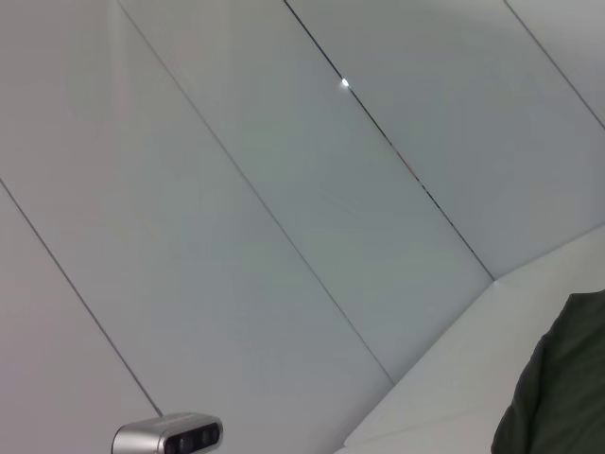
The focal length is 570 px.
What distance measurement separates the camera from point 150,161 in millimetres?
1053

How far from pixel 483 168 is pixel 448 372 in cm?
47.5

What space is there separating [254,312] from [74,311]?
0.963 ft

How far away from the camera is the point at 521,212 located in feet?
3.87

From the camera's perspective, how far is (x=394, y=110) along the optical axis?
50.72 inches

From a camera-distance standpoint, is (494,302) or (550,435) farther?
(494,302)

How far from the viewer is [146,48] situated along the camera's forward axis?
45.13 inches

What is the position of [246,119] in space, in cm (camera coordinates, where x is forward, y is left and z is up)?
(119.0, 12.9, 22.8)

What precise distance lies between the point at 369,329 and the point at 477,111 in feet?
1.60

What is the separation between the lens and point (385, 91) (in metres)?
1.29

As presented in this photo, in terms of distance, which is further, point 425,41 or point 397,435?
point 425,41

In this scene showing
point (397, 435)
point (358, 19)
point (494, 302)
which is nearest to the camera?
point (397, 435)

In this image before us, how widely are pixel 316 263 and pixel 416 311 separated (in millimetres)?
236

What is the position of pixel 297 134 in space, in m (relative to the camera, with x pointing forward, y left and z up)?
(1.233, 0.023, 0.204)

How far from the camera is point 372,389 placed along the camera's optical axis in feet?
3.44

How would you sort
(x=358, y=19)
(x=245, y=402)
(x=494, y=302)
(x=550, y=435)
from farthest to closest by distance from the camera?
(x=358, y=19)
(x=494, y=302)
(x=245, y=402)
(x=550, y=435)

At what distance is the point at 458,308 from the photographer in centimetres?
122.0

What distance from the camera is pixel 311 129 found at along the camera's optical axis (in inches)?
49.42

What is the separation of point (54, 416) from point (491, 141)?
91.6 centimetres

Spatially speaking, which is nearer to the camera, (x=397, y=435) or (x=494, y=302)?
(x=397, y=435)

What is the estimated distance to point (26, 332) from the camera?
2.740 feet

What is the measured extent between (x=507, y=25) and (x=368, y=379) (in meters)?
0.69

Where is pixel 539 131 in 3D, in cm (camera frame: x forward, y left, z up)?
(108.6, -43.5, 18.4)
